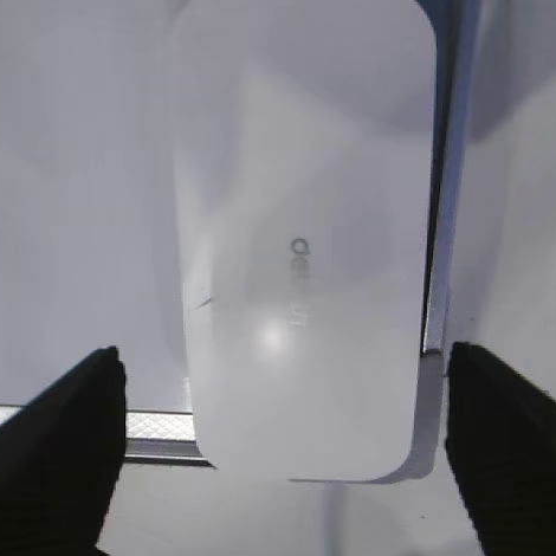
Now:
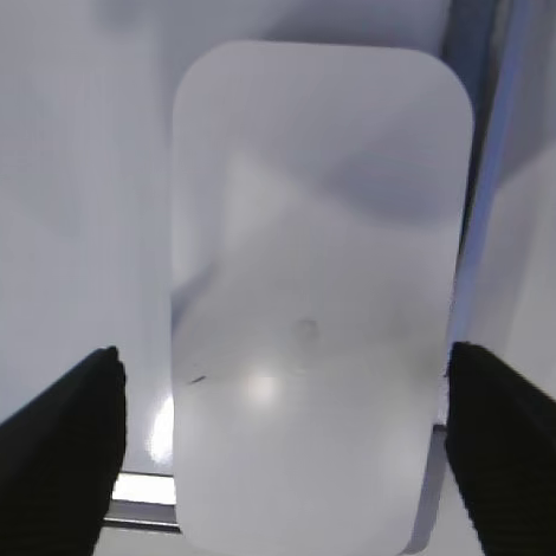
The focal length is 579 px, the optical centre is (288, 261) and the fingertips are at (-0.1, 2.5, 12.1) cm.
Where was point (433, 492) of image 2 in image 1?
[430, 419]
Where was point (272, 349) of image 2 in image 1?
[271, 273]
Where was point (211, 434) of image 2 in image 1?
[221, 357]
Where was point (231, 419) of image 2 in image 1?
[238, 342]
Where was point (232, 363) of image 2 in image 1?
[236, 288]
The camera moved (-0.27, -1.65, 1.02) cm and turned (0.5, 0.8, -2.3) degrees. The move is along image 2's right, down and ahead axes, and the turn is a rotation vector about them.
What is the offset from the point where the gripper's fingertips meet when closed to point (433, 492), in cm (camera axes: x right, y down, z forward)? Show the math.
Same point in image 1: (430, 419)
Lens distortion: small
Corrected for the turn = (430, 419) rotated by (-0.5, -0.8, 2.3) degrees = (415, 429)
Shift in y = 429 − 492 = -63 px
Pixels from centre = 429 − 261 = 168 px
Depth = (focal length × move down − pixels from centre × move ahead) / shift = (579 × (-1.65) − 168 × 1.02) / (-63) = (-955.35 − 171.36) / (-63) = -1126.71 / (-63) = 17.9 cm
Right of the camera = (x − centre x) × depth / focal length = (433 − 288) × 17.9 / 579 = 4.5 cm
Down from the camera = (y − centre y) × depth / focal length = (492 − 261) × 17.9 / 579 = 7.1 cm
From the fingertips = (right, down, depth) − fingertips = (4.5, 7.1, 17.9) − (-0.1, 2.5, 12.1) = (4.6, 4.6, 5.8) cm
Between the fingers? no
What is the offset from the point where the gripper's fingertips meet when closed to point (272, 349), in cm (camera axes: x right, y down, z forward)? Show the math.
Same point in image 1: (271, 273)
Lens distortion: small
Corrected for the turn = (271, 273) rotated by (-0.5, -0.8, 2.3) degrees = (262, 277)
Shift in y = 277 − 349 = -72 px
Pixels from centre = 277 − 261 = 16 px
Depth = (focal length × move down − pixels from centre × move ahead) / shift = (579 × (-1.65) − 16 × 1.02) / (-72) = (-955.35 − 16.32) / (-72) = -971.67 / (-72) = 13.5 cm
Right of the camera = (x − centre x) × depth / focal length = (272 − 288) × 13.5 / 579 = -0.4 cm
Down from the camera = (y − centre y) × depth / focal length = (349 − 261) × 13.5 / 579 = 2.1 cm
From the fingertips = (right, down, depth) − fingertips = (-0.4, 2.1, 13.5) − (-0.1, 2.5, 12.1) = (-0.3, -0.4, 1.4) cm
Between the fingers? maybe
